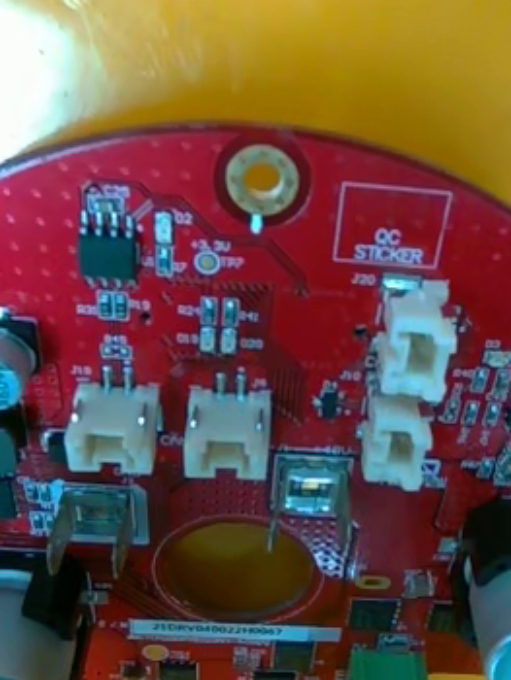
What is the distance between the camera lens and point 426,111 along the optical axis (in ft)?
0.256

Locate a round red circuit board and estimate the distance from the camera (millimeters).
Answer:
(241, 442), 73 millimeters

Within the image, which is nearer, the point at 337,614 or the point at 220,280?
the point at 220,280

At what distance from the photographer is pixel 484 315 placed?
2.80 inches

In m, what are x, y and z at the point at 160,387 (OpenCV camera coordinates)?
(-0.009, 0.005, 0.077)

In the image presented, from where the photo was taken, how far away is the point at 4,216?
0.068m

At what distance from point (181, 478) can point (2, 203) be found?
34 millimetres

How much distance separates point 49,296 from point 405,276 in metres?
0.033

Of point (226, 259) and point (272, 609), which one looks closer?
point (226, 259)

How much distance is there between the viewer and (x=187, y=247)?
0.226ft

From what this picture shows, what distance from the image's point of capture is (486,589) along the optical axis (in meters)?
0.080

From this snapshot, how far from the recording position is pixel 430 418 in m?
0.076

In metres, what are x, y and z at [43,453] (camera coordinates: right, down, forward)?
(-0.023, 0.012, 0.082)

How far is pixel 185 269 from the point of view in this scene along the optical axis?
70 millimetres

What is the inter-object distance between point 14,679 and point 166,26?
6.8 centimetres

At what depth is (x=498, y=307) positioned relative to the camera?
71mm

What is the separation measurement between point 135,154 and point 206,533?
0.149ft
